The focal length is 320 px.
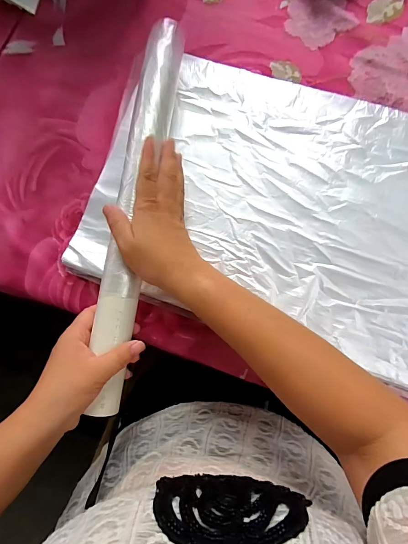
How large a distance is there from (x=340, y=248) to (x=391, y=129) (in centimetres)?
15.1

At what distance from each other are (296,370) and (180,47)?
35.7cm

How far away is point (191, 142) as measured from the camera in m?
0.38

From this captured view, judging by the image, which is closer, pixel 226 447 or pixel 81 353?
pixel 81 353

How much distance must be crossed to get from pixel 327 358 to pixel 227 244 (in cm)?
16.3

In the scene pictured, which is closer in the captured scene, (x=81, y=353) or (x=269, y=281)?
(x=81, y=353)

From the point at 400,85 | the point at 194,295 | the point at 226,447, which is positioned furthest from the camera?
the point at 400,85

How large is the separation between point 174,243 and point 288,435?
0.841 feet

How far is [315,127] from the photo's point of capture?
14.64 inches

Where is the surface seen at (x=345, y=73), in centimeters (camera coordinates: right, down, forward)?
(16.8, -23.7, 38.3)

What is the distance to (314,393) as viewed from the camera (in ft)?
0.80

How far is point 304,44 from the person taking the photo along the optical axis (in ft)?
1.29

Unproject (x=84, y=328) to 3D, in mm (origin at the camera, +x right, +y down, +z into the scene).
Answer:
(-117, 55, 315)

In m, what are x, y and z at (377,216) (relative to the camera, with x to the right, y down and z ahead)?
(0.191, -0.061, 0.353)

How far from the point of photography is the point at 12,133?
1.319 feet

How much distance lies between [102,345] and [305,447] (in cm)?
24.9

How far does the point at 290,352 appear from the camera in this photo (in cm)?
25.7

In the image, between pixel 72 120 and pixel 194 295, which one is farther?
pixel 72 120

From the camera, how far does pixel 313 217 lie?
360 mm

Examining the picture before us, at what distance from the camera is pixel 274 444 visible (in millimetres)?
349

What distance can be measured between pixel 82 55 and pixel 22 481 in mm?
477

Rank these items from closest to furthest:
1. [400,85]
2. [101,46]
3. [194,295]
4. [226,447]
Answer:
[194,295] → [226,447] → [400,85] → [101,46]

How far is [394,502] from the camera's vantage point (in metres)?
0.19
